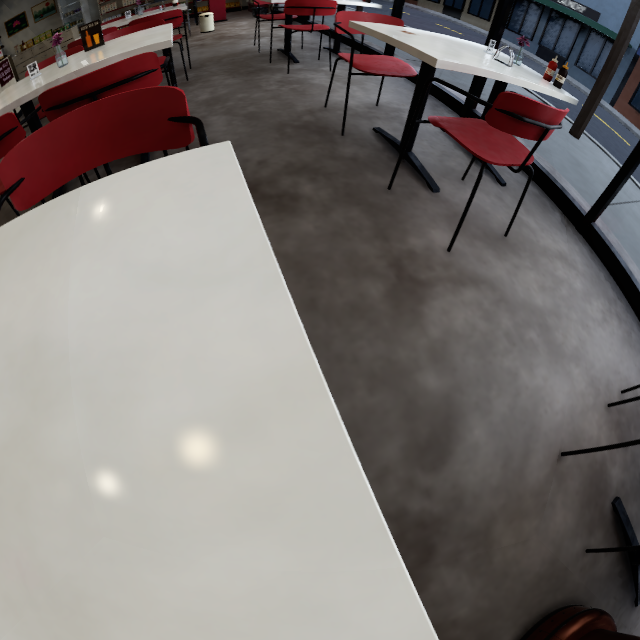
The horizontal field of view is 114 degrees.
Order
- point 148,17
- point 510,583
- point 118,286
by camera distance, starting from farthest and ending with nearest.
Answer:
point 148,17
point 510,583
point 118,286

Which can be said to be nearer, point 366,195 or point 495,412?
point 495,412

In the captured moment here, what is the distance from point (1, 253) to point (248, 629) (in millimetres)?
540

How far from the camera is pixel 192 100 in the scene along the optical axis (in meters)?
2.03

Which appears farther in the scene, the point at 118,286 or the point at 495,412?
the point at 495,412

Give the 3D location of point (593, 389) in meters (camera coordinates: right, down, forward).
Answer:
(1.256, 0.319, 1.071)

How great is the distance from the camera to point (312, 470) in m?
0.22

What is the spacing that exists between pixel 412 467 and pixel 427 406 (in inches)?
8.39

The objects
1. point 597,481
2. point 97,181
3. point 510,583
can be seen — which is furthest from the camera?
point 597,481

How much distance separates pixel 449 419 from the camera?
99.0 centimetres

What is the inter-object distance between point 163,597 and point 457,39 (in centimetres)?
244.0

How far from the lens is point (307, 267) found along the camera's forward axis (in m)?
1.25

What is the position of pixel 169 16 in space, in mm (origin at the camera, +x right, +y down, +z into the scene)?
(-1300, -2622, 1652)

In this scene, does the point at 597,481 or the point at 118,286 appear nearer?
the point at 118,286

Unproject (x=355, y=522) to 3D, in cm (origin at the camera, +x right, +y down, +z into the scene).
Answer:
(2.6, 14.8, 20.1)

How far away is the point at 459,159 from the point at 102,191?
2.10 meters

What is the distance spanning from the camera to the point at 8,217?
1.34 m

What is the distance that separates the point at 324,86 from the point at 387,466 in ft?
9.20

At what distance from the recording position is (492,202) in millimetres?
1605

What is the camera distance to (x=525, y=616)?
617 millimetres

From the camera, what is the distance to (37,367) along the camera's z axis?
0.753 ft

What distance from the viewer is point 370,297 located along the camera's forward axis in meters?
1.20

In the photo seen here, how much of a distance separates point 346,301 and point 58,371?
102.1 cm
